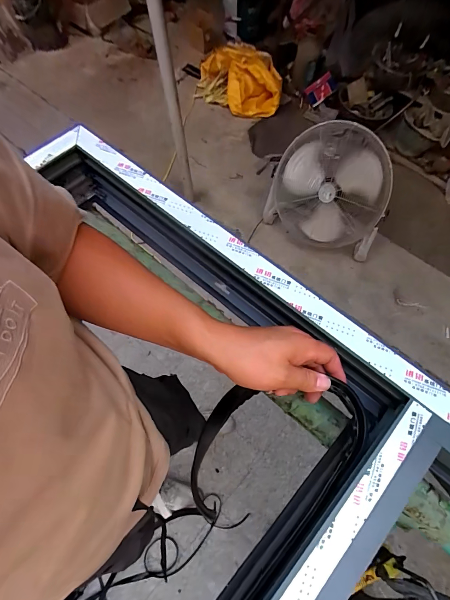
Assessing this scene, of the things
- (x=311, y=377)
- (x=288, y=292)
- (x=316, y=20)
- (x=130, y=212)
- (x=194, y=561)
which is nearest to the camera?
(x=311, y=377)

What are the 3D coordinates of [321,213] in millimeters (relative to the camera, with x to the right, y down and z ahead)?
(496, -412, 1645)

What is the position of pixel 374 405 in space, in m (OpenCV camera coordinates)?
(0.195, 0.139, 0.379)

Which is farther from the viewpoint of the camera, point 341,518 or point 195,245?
point 195,245

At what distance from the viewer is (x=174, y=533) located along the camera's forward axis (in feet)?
3.740

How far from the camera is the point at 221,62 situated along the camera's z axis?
85.79 inches

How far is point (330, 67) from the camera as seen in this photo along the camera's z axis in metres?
2.106

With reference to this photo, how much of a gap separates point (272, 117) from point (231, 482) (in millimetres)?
2081

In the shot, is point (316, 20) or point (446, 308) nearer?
point (446, 308)

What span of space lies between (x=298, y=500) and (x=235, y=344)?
0.193 metres

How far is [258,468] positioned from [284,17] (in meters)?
2.326

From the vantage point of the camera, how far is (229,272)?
437 mm

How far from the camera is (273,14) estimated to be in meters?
2.000

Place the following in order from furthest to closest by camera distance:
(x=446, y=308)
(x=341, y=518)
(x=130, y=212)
(x=446, y=308) > (x=130, y=212) > (x=341, y=518)

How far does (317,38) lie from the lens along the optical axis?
200.1cm

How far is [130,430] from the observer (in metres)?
0.362

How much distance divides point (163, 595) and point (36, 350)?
1.367 meters

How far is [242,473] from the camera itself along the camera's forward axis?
1232 millimetres

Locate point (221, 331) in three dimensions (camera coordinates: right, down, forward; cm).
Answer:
(-0.2, 3.7, 33.5)

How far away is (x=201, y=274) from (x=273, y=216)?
1362mm

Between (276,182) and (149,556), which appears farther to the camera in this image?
(276,182)

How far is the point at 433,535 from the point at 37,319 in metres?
0.466

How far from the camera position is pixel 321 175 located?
5.062 feet
